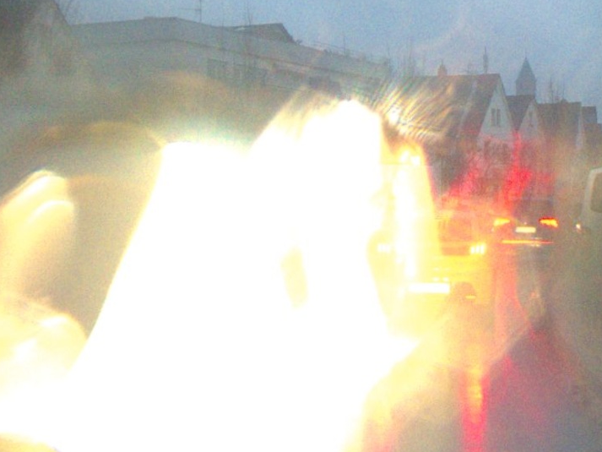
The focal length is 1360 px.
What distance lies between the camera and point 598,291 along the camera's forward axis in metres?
19.1

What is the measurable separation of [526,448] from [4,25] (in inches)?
596

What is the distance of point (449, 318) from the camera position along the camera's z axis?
57.1 feet

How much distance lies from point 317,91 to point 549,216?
154 feet

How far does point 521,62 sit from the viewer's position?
3509 cm

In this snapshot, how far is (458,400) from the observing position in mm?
17324

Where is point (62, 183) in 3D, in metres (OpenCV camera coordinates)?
(-9.91, -1.71, 58.84)

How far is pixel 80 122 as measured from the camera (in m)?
60.5

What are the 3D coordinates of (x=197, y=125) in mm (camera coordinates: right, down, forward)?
(-5206, -4873, 70113)

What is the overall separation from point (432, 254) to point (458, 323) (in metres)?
0.90

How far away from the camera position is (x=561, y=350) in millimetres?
14016

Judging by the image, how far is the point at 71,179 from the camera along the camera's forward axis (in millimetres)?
60113

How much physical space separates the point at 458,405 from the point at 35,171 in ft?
137

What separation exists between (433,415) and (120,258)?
21356mm

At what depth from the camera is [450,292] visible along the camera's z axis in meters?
17.4

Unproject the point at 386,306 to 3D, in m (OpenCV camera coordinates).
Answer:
(1.10, 0.98, 17.50)

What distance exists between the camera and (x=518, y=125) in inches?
1393

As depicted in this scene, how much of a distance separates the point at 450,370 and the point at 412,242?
163 cm
